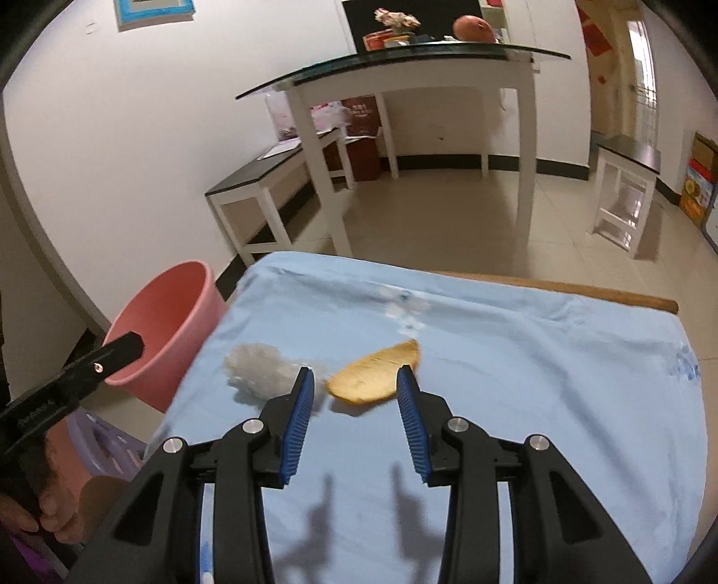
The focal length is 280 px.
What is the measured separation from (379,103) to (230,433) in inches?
69.91

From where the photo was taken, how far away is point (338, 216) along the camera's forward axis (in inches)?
34.61

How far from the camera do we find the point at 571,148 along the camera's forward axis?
121.9cm

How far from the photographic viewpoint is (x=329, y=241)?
130.4cm

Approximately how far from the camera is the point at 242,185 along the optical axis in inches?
35.58

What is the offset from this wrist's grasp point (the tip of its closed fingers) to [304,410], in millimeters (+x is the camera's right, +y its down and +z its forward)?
(-20, 2, -35)

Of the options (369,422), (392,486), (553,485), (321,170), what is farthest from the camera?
(321,170)

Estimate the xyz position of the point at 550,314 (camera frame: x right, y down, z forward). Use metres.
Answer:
(0.168, 0.008, 0.198)

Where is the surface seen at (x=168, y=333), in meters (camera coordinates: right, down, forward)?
(-0.324, 0.049, 0.392)

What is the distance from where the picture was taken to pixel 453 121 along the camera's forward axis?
4.622 ft

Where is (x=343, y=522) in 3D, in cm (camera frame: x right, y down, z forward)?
(-0.9, 13.9, 13.7)

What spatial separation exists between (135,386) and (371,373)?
0.842 feet

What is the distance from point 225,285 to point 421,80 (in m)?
1.094

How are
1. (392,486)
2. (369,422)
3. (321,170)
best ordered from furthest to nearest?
(321,170) > (369,422) > (392,486)

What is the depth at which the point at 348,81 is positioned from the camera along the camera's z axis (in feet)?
1.701

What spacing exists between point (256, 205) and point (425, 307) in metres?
1.312

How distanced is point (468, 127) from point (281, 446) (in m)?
1.925

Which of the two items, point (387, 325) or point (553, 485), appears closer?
point (553, 485)

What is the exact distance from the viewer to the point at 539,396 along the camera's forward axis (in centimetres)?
16.1

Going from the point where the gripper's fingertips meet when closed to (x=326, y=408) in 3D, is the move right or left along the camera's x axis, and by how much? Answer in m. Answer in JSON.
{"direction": "left", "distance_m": 0.025}

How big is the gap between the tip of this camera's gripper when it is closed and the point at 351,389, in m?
0.070

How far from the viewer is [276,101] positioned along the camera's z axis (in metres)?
1.225

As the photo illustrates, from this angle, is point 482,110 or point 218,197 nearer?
point 218,197

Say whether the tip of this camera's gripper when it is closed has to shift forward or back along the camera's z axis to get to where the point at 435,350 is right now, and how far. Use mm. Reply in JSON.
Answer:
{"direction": "forward", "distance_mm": 85}

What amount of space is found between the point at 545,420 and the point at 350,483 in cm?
14.2

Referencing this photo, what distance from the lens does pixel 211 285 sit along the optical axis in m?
0.300

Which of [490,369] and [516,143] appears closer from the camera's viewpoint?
[490,369]
